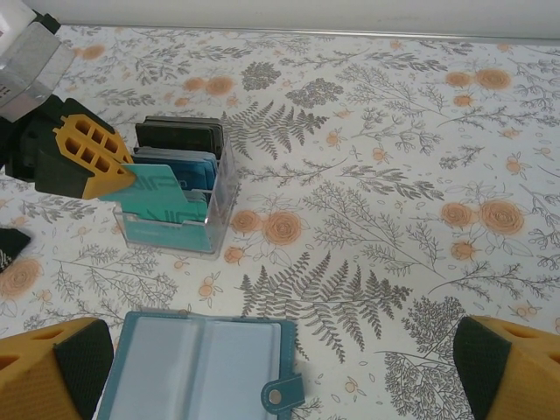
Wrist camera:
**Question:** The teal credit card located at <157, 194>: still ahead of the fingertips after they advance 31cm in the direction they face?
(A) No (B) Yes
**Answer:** A

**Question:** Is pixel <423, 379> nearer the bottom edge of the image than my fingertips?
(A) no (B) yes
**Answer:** B

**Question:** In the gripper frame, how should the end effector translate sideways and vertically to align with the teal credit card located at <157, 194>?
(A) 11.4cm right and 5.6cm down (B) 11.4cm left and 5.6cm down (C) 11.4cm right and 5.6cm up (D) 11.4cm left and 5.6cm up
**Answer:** B

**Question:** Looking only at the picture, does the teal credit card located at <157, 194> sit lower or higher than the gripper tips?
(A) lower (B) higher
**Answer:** B

